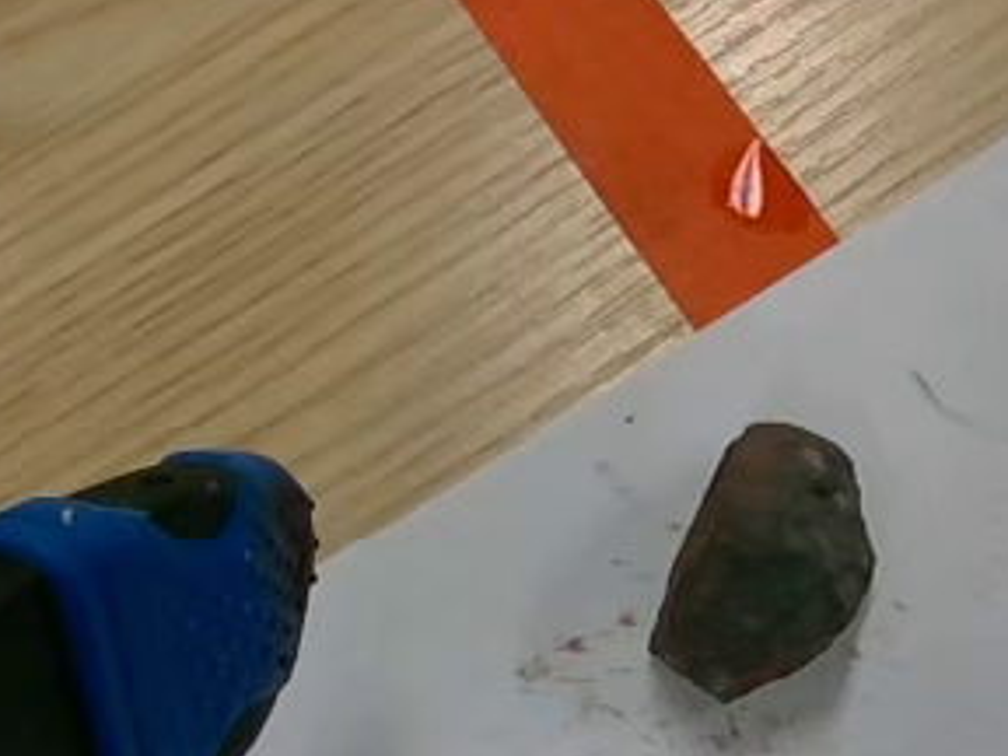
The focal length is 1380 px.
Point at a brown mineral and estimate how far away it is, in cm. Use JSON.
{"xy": [775, 561], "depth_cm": 12.8}
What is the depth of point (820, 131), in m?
0.162
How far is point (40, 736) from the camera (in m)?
0.082
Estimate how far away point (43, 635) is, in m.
0.081
